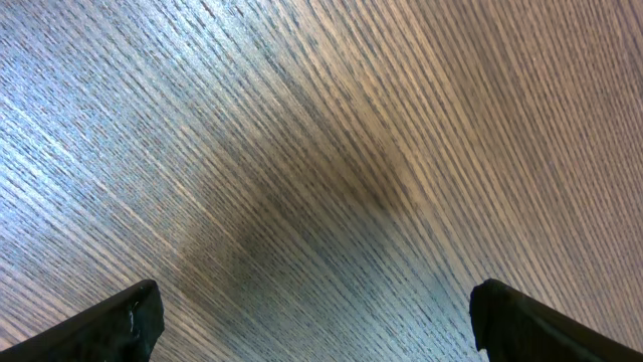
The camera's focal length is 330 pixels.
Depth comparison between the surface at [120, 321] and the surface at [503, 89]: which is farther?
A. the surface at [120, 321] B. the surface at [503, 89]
B
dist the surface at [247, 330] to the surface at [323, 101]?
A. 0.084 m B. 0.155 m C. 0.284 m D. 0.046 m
A
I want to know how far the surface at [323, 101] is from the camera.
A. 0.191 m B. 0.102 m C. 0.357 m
B
